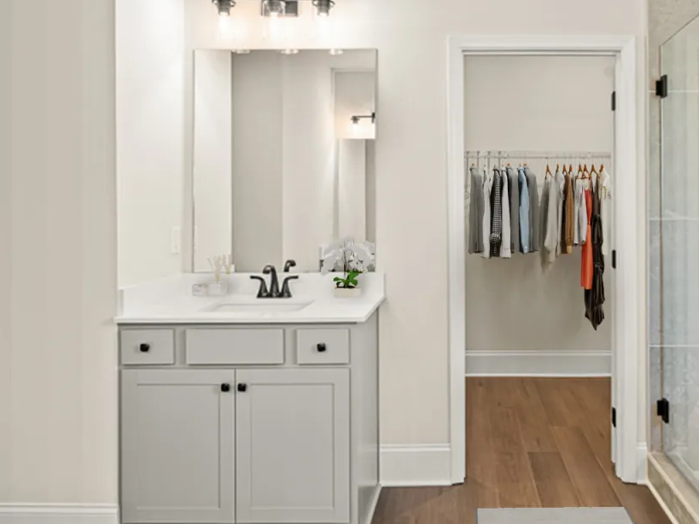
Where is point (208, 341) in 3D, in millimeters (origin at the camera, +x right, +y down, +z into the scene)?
(-515, 295, 3131)

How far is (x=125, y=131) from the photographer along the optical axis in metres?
3.17

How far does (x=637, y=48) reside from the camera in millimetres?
3496

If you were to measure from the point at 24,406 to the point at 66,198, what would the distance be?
80 centimetres

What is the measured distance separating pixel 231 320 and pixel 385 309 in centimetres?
87

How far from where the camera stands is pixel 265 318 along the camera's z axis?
309 centimetres

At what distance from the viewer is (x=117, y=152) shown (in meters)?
3.12

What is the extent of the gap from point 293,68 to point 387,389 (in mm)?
1543

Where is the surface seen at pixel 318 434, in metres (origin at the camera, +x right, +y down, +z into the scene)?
(-0.10, 0.64, 3.08)

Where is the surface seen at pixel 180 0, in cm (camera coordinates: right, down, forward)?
(-76, -120, 372)

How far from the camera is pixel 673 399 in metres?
3.38

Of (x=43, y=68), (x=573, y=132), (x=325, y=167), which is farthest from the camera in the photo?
(x=573, y=132)

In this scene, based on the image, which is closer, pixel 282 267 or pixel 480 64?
pixel 282 267

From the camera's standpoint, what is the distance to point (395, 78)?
366 centimetres

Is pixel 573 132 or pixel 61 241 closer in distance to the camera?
pixel 61 241

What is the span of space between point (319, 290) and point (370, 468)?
83cm

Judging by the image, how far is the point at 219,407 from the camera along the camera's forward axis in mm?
3132

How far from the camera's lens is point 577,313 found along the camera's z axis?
19.0ft

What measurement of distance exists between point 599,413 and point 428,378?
1.66m

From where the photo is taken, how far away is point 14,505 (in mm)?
3251

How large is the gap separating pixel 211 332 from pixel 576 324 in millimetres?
3471

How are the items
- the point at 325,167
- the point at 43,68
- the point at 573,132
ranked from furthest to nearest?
the point at 573,132 → the point at 325,167 → the point at 43,68
